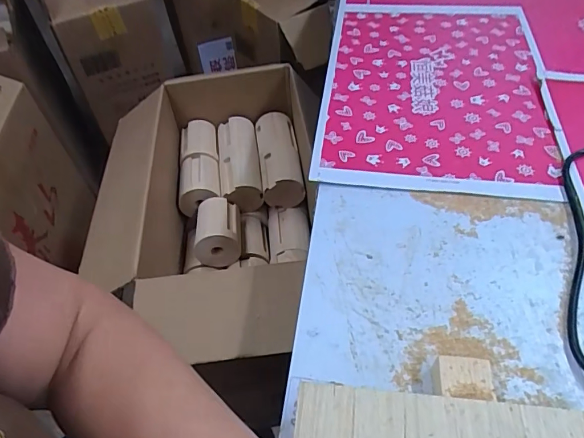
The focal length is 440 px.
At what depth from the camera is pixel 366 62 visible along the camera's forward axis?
62.9 cm

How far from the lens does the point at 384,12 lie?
755mm

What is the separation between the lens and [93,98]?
4.066ft

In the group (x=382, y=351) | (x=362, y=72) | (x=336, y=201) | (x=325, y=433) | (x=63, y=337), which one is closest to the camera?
(x=63, y=337)

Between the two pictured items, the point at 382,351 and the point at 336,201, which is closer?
the point at 382,351

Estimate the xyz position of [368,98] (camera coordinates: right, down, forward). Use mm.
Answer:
(97, -153, 567)

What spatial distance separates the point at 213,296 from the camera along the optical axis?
52.3 cm

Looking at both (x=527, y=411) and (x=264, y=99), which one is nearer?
(x=527, y=411)

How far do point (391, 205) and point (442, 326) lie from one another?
13.6 centimetres

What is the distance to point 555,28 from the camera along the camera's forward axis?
0.680m

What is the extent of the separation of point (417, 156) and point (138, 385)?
0.374 metres

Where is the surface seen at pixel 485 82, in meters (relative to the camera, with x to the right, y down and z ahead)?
(0.256, -0.182, 0.594)

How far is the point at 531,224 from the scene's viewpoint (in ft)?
1.431

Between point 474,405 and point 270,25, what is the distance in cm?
102.2

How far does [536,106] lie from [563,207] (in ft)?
0.543

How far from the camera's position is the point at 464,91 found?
0.582 metres

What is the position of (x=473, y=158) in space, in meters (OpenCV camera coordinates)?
(0.201, -0.067, 0.495)

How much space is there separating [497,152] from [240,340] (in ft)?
1.153

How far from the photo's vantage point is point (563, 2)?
74.0cm

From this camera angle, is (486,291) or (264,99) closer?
(486,291)

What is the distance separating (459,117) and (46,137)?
0.794 meters

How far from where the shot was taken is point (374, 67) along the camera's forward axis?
624 mm

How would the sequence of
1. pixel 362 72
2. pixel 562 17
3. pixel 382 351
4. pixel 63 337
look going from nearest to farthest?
pixel 63 337 < pixel 382 351 < pixel 362 72 < pixel 562 17
